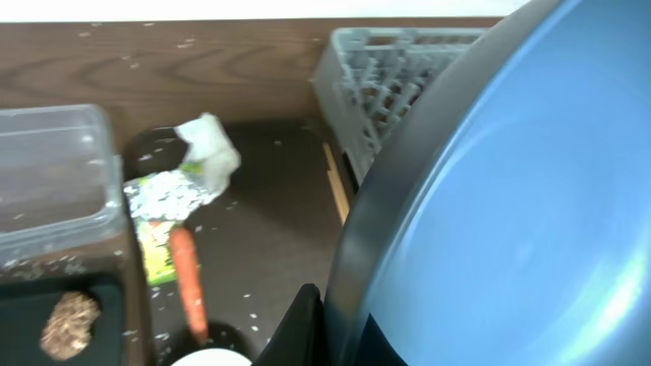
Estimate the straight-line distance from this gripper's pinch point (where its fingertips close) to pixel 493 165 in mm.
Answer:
79

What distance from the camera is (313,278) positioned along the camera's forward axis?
1.459 feet

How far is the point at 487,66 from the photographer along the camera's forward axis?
0.06 meters

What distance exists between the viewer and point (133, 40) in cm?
50.6

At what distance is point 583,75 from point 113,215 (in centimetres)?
39.2

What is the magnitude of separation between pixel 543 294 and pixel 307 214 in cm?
34.7

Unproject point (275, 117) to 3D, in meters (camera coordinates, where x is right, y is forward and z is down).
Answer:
(-0.084, 0.528, -0.106)

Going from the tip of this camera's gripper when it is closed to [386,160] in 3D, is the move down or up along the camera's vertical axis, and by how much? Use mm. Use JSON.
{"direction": "up", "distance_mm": 39}

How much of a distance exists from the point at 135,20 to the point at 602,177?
2.047 feet

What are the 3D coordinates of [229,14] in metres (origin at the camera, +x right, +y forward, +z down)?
(-0.171, 0.569, -0.293)

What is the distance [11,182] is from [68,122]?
0.383 ft

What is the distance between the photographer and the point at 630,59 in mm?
115

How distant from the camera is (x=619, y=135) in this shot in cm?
13.3

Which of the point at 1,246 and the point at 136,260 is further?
the point at 136,260

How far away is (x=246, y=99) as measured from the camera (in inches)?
20.67

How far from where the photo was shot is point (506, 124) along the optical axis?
4.48 inches

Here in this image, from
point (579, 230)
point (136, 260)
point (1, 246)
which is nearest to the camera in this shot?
point (579, 230)

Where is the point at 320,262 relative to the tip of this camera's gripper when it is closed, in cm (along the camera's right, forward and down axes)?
(-0.9, 36.1, 7.5)

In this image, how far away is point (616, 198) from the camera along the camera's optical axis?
0.14 metres

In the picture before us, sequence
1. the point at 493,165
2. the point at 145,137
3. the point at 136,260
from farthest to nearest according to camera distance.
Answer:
the point at 145,137, the point at 136,260, the point at 493,165

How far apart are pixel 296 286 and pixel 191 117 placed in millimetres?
287

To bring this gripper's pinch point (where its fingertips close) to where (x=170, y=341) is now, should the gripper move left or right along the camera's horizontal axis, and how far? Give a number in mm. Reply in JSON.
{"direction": "left", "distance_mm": 177}

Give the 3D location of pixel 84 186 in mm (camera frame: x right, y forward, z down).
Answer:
(-299, 403, 3)

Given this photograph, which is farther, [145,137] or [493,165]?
[145,137]

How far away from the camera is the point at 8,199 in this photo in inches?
14.80

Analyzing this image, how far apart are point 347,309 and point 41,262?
1.448 feet

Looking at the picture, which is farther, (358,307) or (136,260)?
(136,260)
